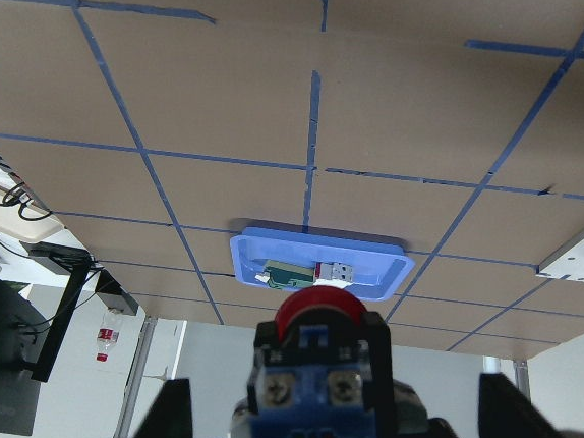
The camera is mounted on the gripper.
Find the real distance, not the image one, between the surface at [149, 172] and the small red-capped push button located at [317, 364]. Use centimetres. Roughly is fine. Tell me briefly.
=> About 62 cm apart.
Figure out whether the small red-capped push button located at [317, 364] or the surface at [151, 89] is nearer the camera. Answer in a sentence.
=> That would be the small red-capped push button located at [317, 364].
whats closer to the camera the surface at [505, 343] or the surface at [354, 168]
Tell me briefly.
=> Should be the surface at [354, 168].
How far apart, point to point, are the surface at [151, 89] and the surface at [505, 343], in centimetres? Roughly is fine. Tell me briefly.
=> Just about 114 cm.
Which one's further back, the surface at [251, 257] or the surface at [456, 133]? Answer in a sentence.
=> It would be the surface at [251, 257].
